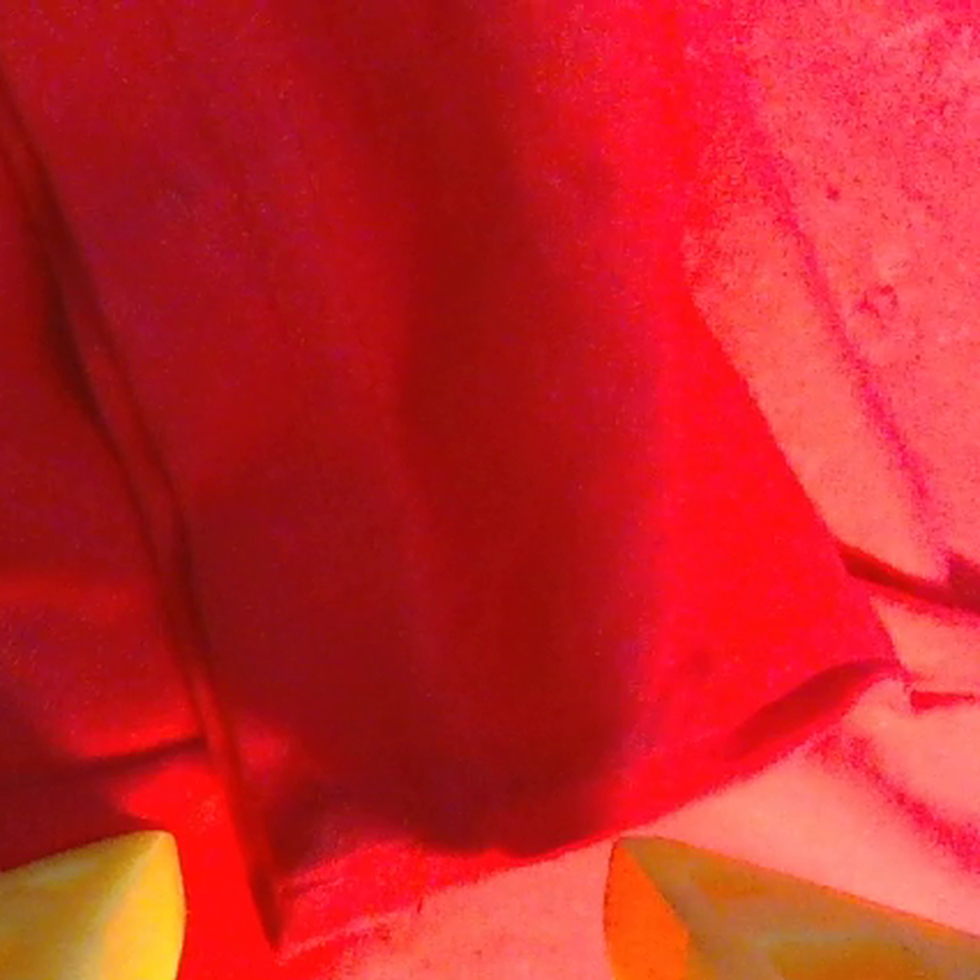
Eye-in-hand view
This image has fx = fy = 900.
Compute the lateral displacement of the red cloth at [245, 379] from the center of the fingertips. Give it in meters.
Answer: 0.016 meters to the left
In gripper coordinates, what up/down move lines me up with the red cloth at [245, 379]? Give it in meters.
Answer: 0.046 meters up
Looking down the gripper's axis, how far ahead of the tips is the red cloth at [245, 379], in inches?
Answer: 1.0 inches
